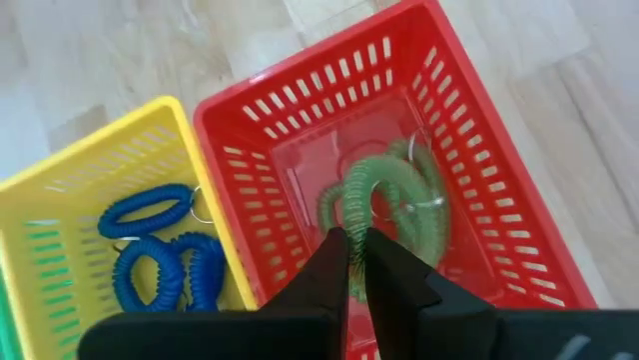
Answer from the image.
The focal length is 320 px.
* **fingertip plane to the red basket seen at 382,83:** 3.1 inches
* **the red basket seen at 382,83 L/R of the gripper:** Right
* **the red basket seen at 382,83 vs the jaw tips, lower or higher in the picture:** Higher
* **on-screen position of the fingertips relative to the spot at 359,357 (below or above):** Above
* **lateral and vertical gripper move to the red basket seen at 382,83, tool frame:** Right 0.8 inches, then up 1.8 inches
